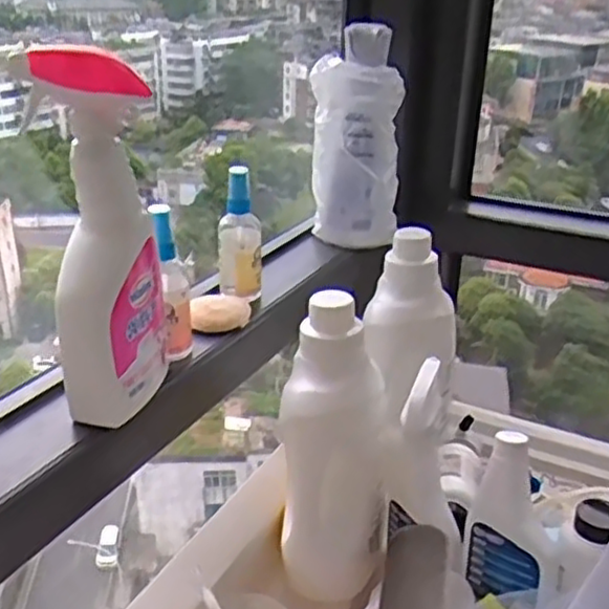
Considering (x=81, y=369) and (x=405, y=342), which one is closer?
(x=81, y=369)

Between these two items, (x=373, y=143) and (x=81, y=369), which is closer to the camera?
(x=81, y=369)

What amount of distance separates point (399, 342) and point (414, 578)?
267 mm

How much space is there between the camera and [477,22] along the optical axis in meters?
0.96

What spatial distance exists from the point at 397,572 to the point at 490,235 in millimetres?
580

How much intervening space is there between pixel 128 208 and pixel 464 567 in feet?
1.50

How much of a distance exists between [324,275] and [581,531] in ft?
1.38

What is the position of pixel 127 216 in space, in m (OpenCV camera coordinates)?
(-0.127, -0.063, 0.535)

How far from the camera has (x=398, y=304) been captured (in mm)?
797

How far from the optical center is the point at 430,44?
96.9 cm

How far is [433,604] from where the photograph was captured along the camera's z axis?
1.959 feet

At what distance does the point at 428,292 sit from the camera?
841 mm

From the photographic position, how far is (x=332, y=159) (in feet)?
2.87

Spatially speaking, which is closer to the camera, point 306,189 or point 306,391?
point 306,391

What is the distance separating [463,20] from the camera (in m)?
0.95

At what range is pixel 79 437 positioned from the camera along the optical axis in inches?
22.11

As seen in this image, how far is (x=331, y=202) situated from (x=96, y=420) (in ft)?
1.48

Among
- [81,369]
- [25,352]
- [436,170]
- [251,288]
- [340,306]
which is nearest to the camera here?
[81,369]

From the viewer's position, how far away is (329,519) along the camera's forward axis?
2.235ft

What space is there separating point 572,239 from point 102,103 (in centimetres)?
70.8

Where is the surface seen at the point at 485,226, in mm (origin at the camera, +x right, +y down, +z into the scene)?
(257, -110, 1079)

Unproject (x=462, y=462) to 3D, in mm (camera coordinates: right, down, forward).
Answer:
(173, 174, 823)

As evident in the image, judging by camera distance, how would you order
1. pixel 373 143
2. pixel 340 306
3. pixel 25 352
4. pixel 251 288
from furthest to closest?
1. pixel 373 143
2. pixel 251 288
3. pixel 340 306
4. pixel 25 352
